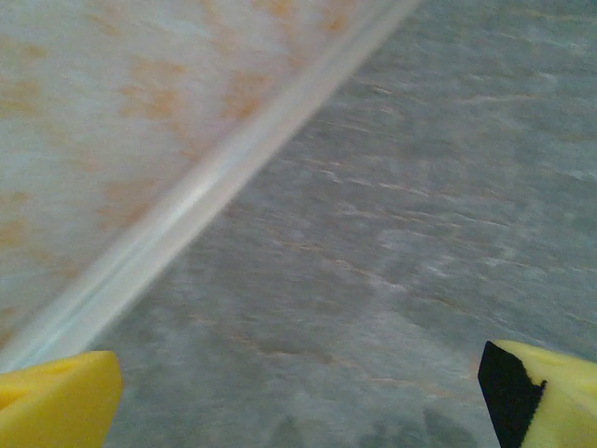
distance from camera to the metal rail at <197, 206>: 252 mm
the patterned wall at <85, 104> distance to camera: 241 mm
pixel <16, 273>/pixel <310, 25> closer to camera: Pixel <16, 273>
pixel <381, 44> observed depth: 295 mm
